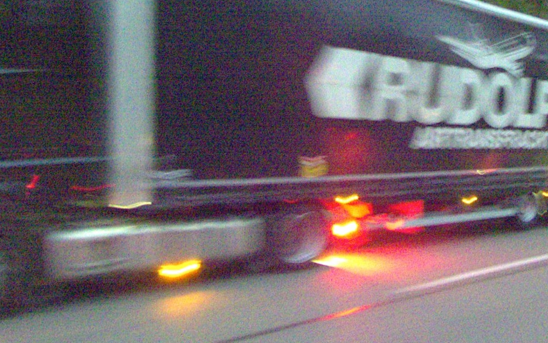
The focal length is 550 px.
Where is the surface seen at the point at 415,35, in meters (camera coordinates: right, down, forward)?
(2.14, -1.97, 8.12)

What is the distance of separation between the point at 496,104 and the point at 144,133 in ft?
20.8

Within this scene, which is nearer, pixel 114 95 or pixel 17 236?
pixel 17 236

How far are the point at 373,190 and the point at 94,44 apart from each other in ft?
13.1

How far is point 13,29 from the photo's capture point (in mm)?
5430

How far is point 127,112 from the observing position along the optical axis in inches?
228

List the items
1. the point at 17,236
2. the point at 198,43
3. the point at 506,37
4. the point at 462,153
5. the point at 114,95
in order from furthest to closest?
the point at 506,37
the point at 462,153
the point at 198,43
the point at 114,95
the point at 17,236

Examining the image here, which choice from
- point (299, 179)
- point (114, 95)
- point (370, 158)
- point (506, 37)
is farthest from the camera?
point (506, 37)

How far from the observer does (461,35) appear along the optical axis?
8774mm

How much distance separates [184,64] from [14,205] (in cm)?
216

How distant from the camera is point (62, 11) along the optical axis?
17.7 feet

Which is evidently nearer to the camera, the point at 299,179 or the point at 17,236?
the point at 17,236

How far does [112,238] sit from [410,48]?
4863 millimetres

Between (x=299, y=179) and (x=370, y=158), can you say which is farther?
(x=370, y=158)

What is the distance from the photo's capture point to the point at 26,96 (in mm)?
5275

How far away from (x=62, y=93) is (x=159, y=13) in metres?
1.72

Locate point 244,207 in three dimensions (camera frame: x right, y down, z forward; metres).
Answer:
(-0.37, 0.45, 7.34)

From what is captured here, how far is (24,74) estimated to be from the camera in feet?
17.1

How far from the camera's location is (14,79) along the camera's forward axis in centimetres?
522

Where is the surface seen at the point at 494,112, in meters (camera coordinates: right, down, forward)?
(3.85, -0.99, 9.32)

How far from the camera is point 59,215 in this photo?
5600 millimetres

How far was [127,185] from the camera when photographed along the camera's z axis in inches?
228

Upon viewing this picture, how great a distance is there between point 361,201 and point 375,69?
75.2 inches
